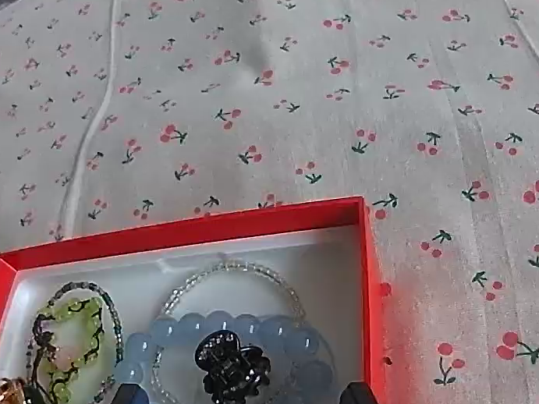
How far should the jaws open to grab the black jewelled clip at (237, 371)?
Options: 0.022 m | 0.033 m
0.022 m
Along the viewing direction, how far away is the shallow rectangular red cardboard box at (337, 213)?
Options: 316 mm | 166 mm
166 mm
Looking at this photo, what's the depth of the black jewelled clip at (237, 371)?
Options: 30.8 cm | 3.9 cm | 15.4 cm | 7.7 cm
15.4 cm
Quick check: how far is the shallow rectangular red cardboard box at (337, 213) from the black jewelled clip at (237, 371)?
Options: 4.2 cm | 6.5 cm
6.5 cm
